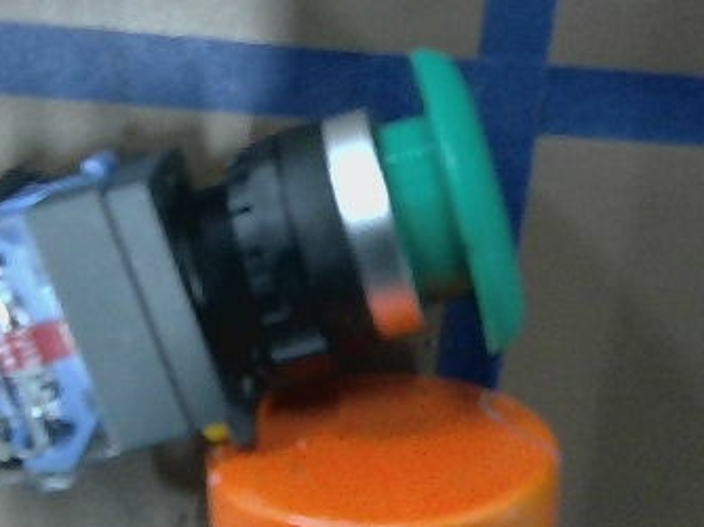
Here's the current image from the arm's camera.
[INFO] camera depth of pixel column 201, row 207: 11.6 cm
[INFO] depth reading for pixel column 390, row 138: 11.5 cm
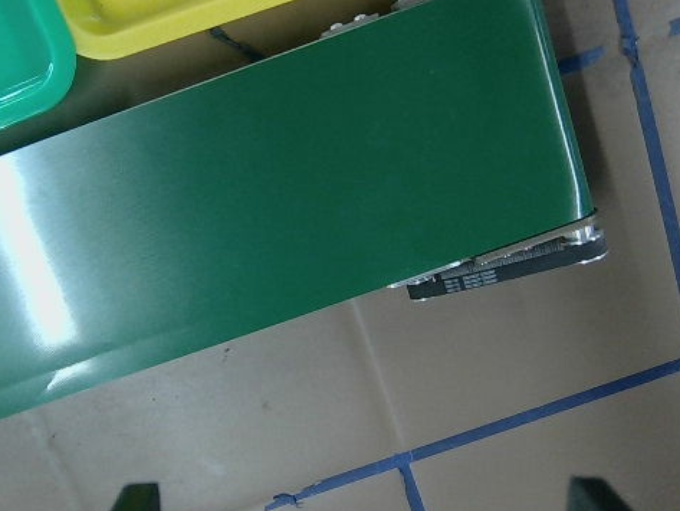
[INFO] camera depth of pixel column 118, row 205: 38.3 cm
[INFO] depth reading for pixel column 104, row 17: 41.9 cm
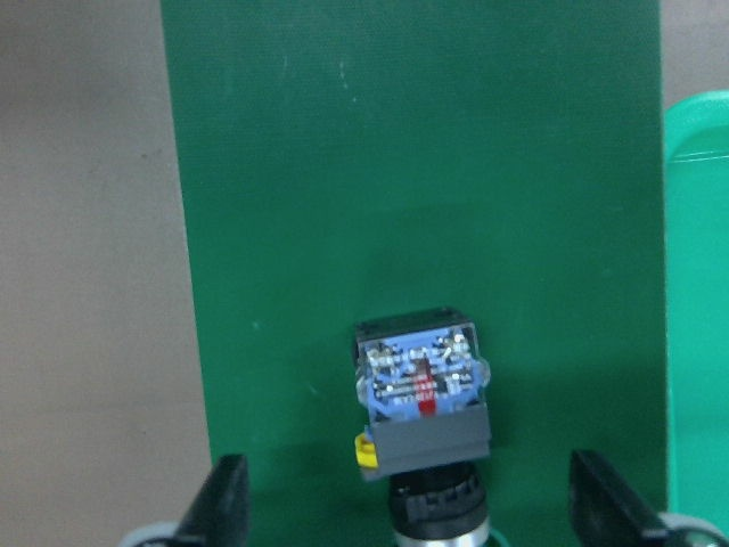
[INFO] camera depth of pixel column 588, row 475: 13.2 cm
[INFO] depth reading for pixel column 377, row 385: 14.0 cm
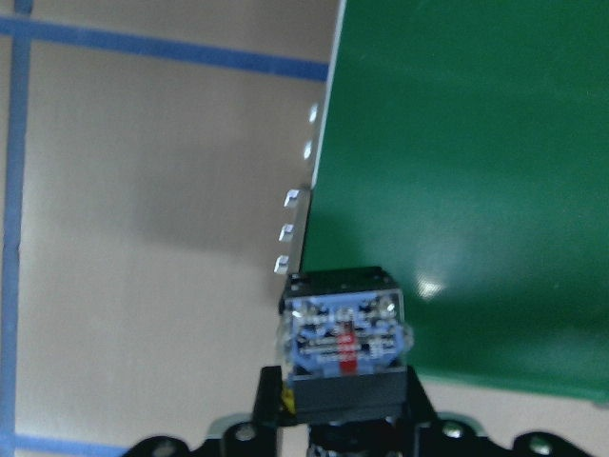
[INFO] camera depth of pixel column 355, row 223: 18.2 cm
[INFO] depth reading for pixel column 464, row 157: 17.9 cm
